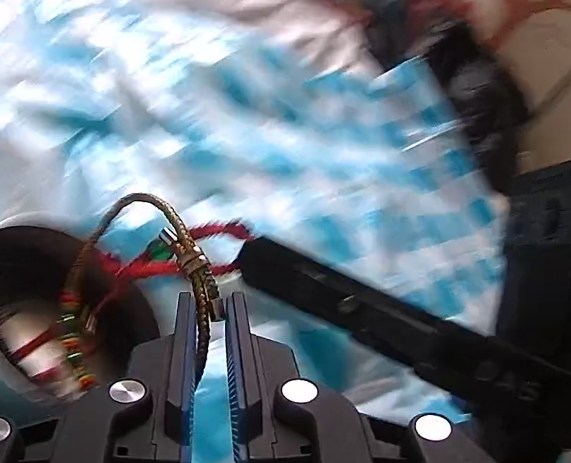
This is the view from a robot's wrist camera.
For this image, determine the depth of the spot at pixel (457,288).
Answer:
I'd estimate 61.2 cm.
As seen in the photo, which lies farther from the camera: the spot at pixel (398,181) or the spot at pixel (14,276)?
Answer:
The more distant is the spot at pixel (398,181).
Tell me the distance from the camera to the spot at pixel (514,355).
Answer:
10.2 cm, roughly.
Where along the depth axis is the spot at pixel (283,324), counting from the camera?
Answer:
Estimated at 30.1 cm.
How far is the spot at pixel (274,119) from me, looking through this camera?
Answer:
55.7 cm, roughly.
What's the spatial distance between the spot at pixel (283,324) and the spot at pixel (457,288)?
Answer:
My estimate is 40.5 cm.
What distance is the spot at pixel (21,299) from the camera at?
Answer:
It's about 17.4 cm away.
